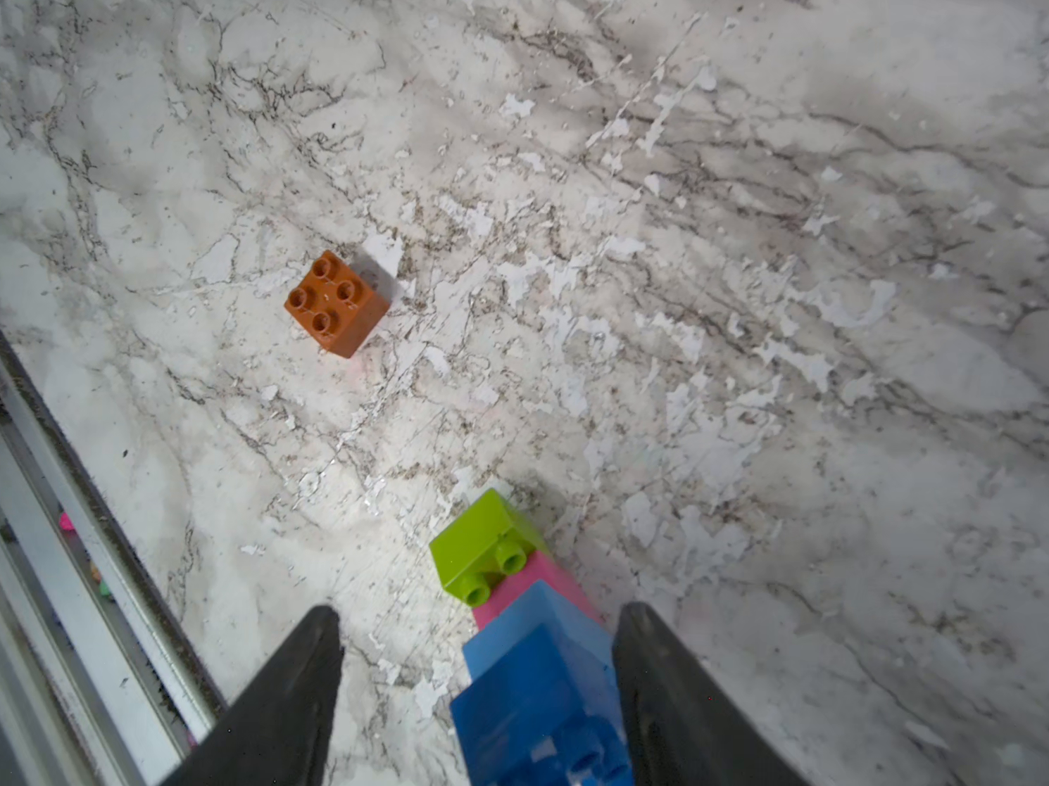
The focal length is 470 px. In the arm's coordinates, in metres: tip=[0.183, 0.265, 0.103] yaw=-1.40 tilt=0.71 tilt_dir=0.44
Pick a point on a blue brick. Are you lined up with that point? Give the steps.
Blue brick: at (540, 686)
Where the gripper would land if it went straight down: (512, 574)
Offset right in the picture ≈ 0.013 m
Offset up in the picture ≈ -0.014 m
Picture right, in the arm's axes = (cos(yaw), sin(yaw)) = (cos(-1.40), sin(-1.40)) = (0.170, -0.985)
Picture up, in the arm's axes = (-sin(yaw), cos(yaw)) = (0.985, 0.170)
Move = offset right * picture right + offset up * picture up = 0.013 * (0.170, -0.985) + (-0.014) * (0.985, 0.170) = (-0.012, -0.015) m
Target = tip + move = (0.183, 0.265) + (-0.012, -0.015) = (0.171, 0.250) m
Distance to move = sqrt((-0.012)^2 + (-0.015)^2) = 0.019 m
Lined up (within 0.02 m)? 0.019 < 0.02, so yes
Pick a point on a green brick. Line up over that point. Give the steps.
Green brick: at (484, 532)
Where the gripper would land if it went straight down: (512, 574)
Offset right in the picture ≈ -0.009 m
Offset up in the picture ≈ 0.013 m
Picture right, in the arm's axes = (cos(yaw), sin(yaw)) = (cos(-1.40), sin(-1.40)) = (0.170, -0.985)
Picture up, in the arm's axes = (-sin(yaw), cos(yaw)) = (0.985, 0.170)
Move = offset right * picture right + offset up * picture up = -0.009 * (0.170, -0.985) + 0.013 * (0.985, 0.170) = (0.011, 0.011) m
Target = tip + move = (0.183, 0.265) + (0.011, 0.011) = (0.194, 0.276) m
Distance to move = sqrt(0.011^2 + 0.011^2) = 0.016 m
Lined up before moving (within 0.02 m)? 0.016 < 0.02, so yes
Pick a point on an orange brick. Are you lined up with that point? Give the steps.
Orange brick: at (338, 302)
Where the gripper would land if it went straight down: (512, 574)
Offset right in the picture ≈ -0.075 m
Offset up in the picture ≈ 0.098 m
Picture right, in the arm's axes = (cos(yaw), sin(yaw)) = (cos(-1.40), sin(-1.40)) = (0.170, -0.985)
Picture up, in the arm's axes = (-sin(yaw), cos(yaw)) = (0.985, 0.170)
Move = offset right * picture right + offset up * picture up = -0.075 * (0.170, -0.985) + 0.098 * (0.985, 0.170) = (0.084, 0.091) m
Target = tip + move = (0.183, 0.265) + (0.084, 0.091) = (0.267, 0.356) m
Distance to move = sqrt(0.084^2 + 0.091^2) = 0.124 m
Lined up (within 0.02 m)? 0.124 >= 0.02, so no
